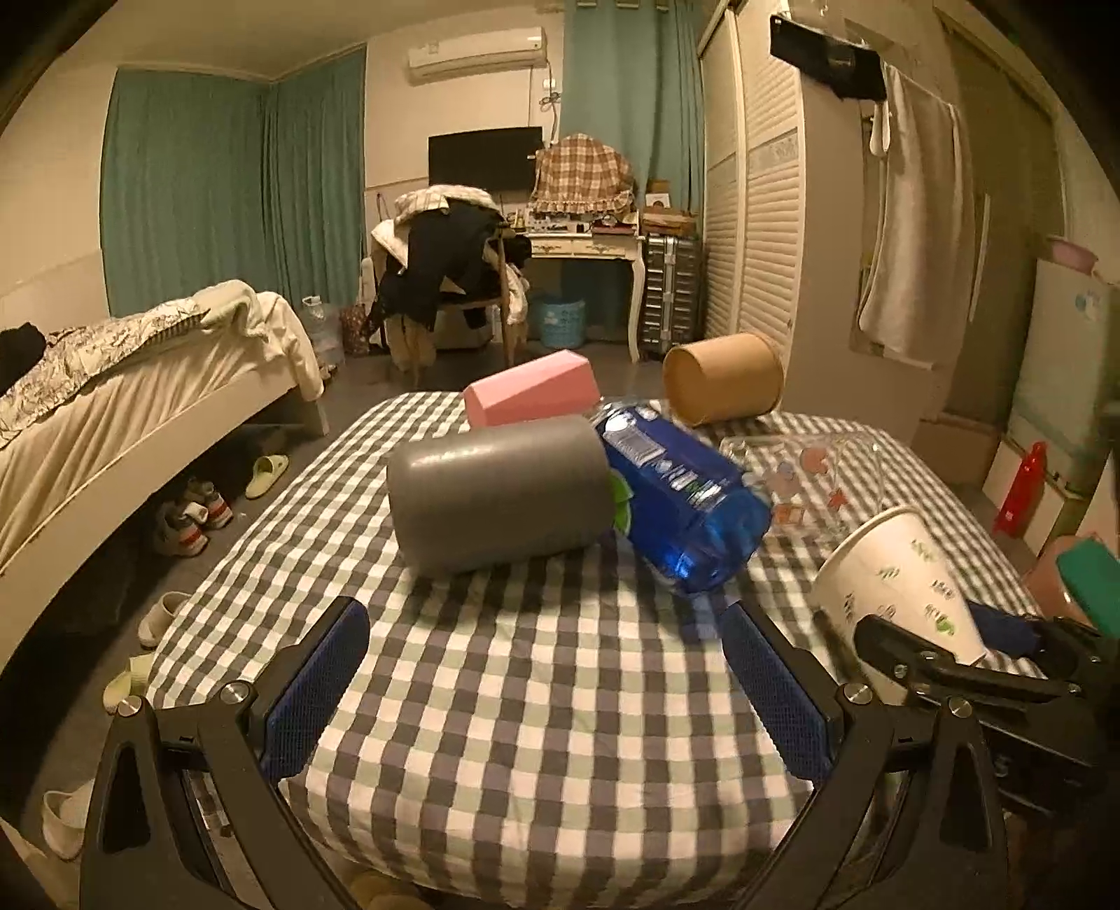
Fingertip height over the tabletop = 2 inches
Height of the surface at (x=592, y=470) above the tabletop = 2 inches
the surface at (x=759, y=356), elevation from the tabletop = 3 inches
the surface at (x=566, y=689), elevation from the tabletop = 0 inches
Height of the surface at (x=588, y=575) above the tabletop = 0 inches
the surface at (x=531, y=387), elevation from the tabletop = 2 inches
